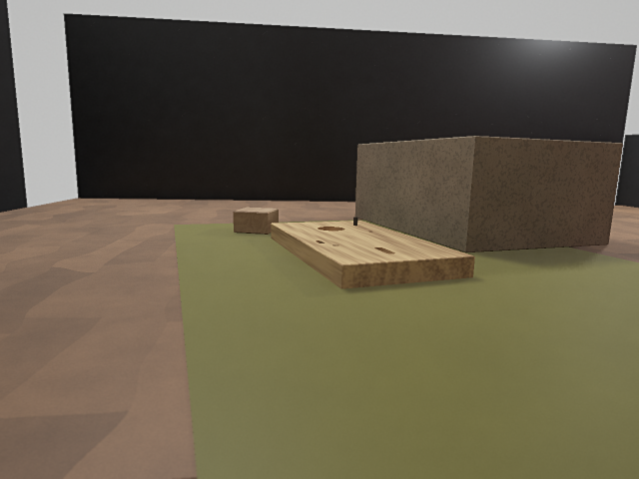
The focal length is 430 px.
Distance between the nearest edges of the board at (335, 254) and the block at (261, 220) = 0.021 meters
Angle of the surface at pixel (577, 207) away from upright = 0°
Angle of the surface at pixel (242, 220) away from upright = 0°
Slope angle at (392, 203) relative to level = 90°
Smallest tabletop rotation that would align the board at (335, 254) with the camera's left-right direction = 70°
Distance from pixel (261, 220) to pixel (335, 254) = 0.174 meters
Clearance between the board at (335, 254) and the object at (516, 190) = 0.049 meters
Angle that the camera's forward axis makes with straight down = 80°
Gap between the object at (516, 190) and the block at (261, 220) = 0.127 meters
